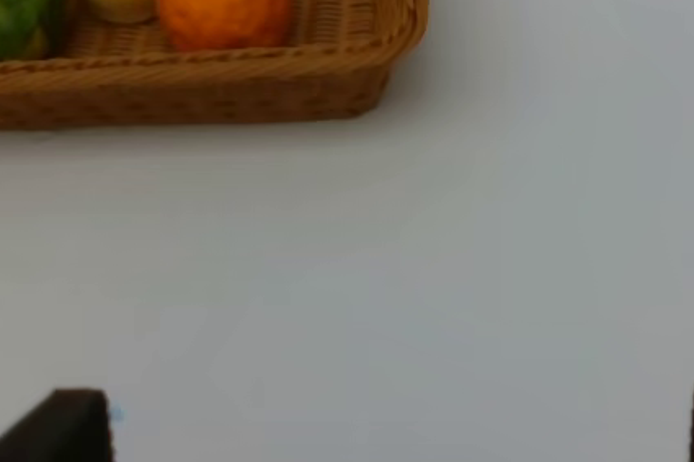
sideways alignment to the tan basket at (157,85) ... Left by 10.9 cm.
TCP approach offset of the tan basket at (157,85) ... 38.1 cm.
